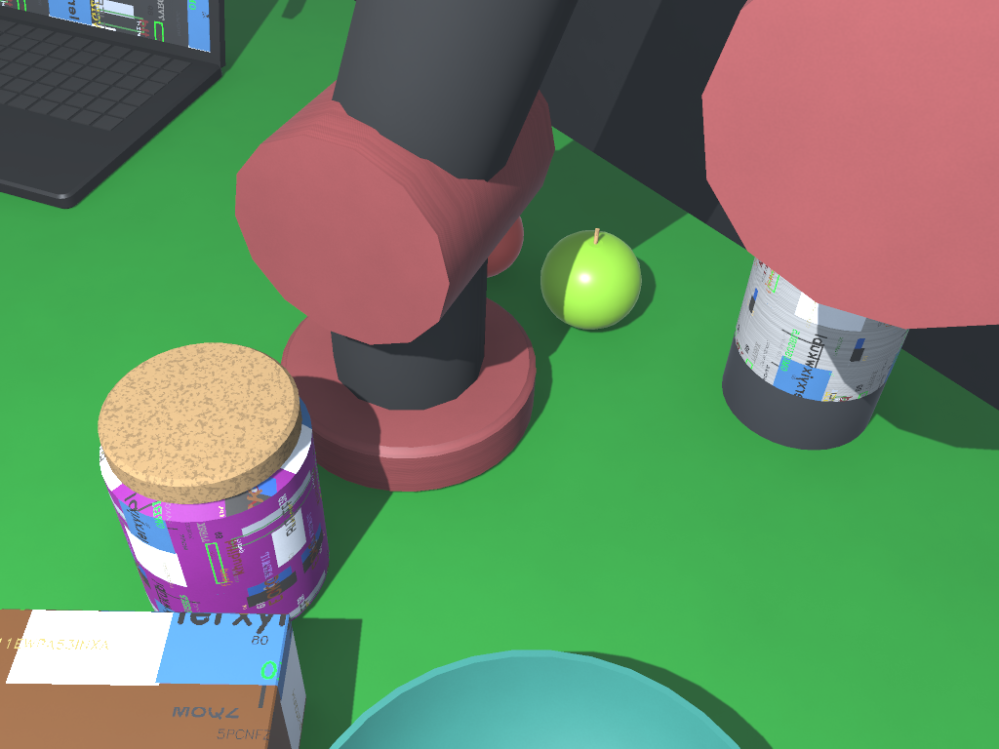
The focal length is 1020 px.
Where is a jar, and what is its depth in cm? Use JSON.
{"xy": [216, 482], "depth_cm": 39.9}
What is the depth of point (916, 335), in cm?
68.9
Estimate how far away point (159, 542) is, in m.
0.421
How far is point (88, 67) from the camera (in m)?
0.824
